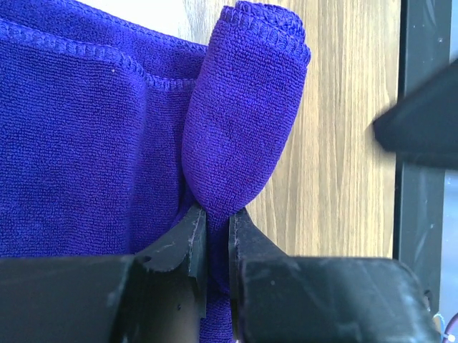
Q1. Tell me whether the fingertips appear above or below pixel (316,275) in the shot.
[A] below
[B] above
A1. [B] above

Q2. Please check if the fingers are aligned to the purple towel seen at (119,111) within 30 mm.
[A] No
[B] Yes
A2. [A] No

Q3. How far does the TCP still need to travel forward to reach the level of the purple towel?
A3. 16 mm

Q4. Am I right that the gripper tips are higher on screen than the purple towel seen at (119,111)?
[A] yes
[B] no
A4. [B] no

